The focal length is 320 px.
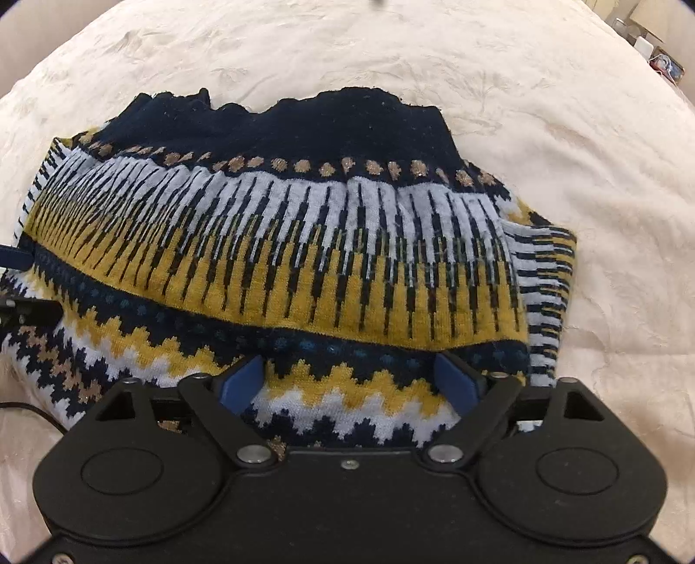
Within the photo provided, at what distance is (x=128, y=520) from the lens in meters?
0.032

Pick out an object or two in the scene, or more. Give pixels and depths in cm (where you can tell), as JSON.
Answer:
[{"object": "bedspread", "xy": [564, 129], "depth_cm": 24.8}, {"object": "sweater", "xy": [303, 260], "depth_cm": 16.6}, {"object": "thin black cable", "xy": [45, 415]}]

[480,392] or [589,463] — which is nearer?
[589,463]

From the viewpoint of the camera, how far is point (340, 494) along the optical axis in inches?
1.84

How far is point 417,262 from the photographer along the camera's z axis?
0.168 m

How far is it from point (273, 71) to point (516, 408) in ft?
1.101

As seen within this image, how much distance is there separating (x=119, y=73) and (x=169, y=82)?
0.452ft

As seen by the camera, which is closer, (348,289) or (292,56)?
(348,289)

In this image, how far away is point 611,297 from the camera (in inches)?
6.78

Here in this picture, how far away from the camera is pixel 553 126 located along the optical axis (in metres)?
0.249

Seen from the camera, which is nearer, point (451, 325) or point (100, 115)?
point (451, 325)

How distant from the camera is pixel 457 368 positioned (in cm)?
11.1

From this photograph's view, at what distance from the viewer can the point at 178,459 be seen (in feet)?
0.164

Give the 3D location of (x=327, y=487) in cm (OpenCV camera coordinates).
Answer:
(-0.5, 3.5, 4.8)

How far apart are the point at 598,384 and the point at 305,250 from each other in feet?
0.634

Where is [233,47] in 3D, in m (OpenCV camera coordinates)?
(-0.145, -0.288, 0.294)

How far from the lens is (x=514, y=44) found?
0.335 meters
